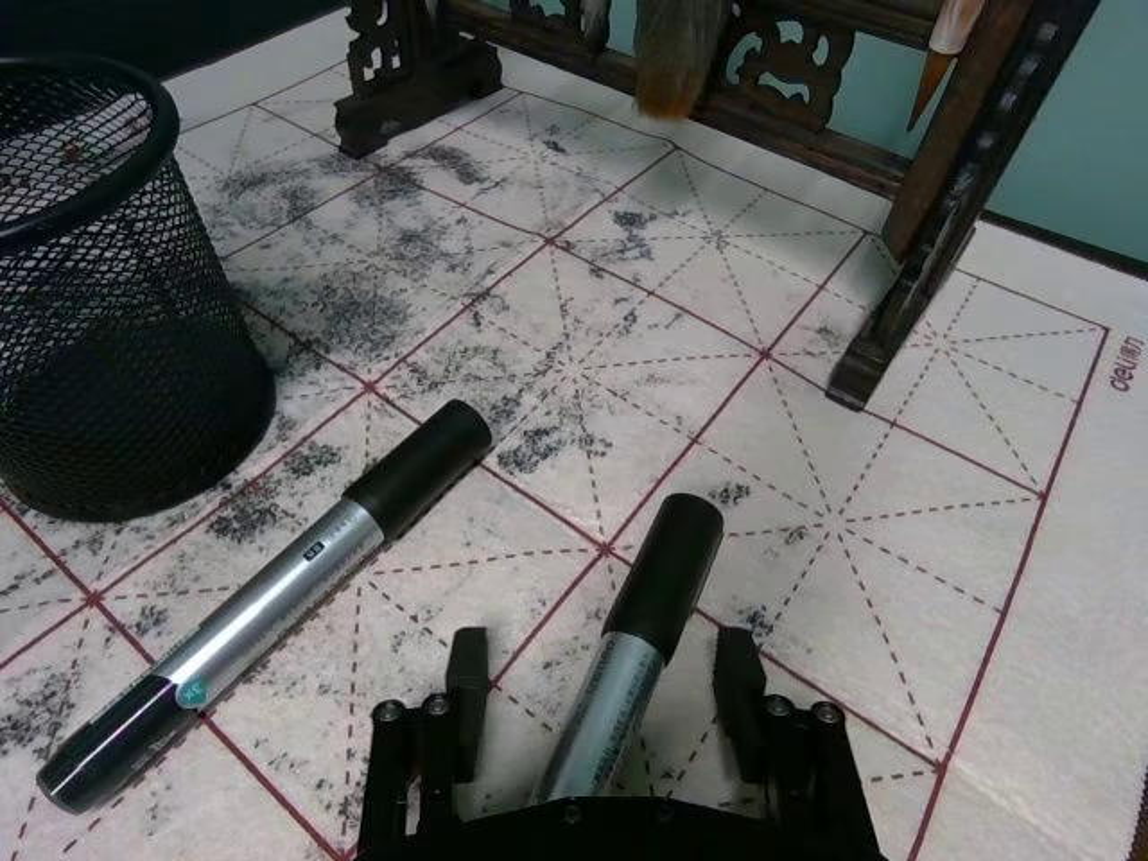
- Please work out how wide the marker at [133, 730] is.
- It measures about 1.6cm.
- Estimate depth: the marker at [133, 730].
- About 15.8cm from the camera.
